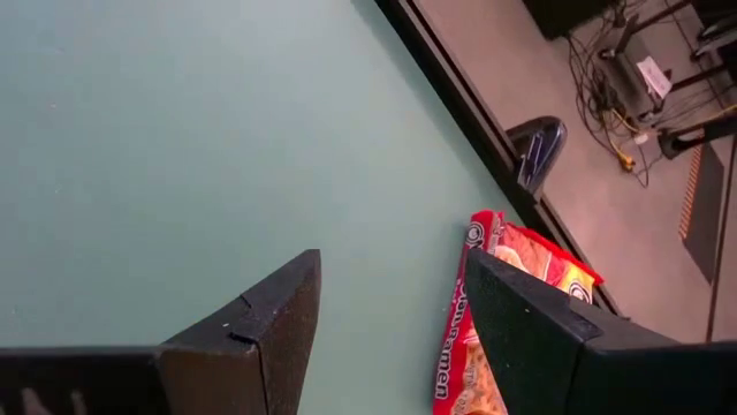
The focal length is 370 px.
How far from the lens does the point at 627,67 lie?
2.509 meters

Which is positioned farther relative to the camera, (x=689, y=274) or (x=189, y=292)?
(x=689, y=274)

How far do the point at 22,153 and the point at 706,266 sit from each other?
11.841 feet

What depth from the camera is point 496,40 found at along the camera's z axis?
1918mm

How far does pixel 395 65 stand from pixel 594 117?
2501 mm

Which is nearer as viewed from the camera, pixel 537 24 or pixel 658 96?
pixel 537 24

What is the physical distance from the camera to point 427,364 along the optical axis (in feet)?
0.693

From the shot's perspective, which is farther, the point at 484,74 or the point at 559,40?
the point at 559,40

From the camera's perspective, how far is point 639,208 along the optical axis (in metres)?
2.347

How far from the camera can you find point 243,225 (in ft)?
0.581

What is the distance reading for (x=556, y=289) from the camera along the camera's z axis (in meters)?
0.080

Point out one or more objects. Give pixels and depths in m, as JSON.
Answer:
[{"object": "red packet", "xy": [469, 367], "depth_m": 0.205}]

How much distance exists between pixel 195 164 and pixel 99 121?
4.0cm

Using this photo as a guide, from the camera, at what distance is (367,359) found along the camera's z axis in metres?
0.193

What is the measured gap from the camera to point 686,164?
117.26 inches

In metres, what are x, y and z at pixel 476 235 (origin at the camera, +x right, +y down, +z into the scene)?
(0.068, 0.017, 0.242)

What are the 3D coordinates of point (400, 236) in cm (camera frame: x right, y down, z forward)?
(1.8, 1.6, 22.3)

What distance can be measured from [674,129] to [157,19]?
3.622 m
